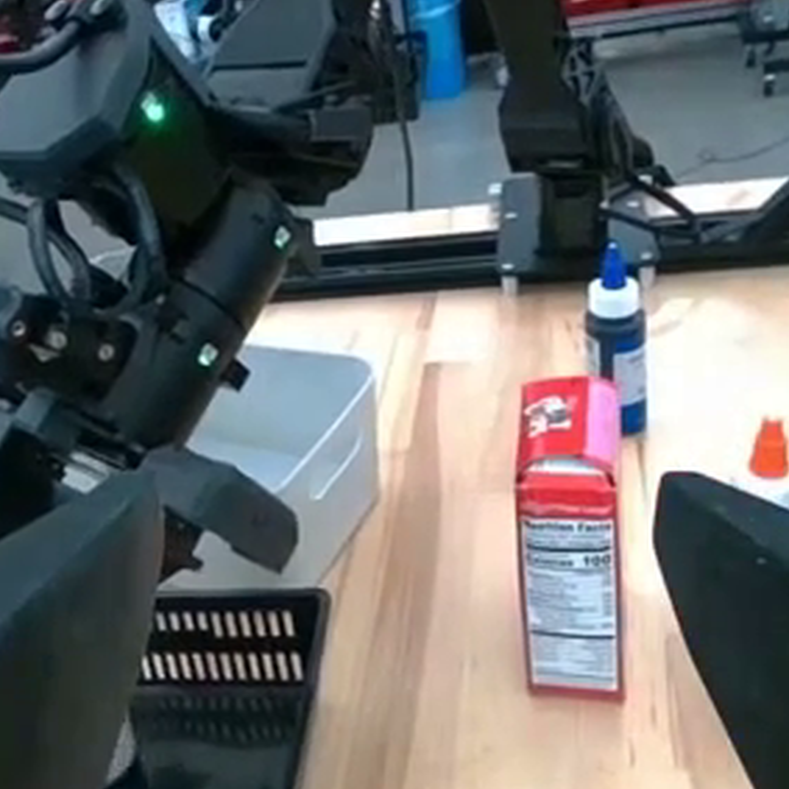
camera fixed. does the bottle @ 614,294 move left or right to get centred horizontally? left
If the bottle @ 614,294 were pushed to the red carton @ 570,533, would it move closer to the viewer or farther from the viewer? closer
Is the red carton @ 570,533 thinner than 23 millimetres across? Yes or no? no
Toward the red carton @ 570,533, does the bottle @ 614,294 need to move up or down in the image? down
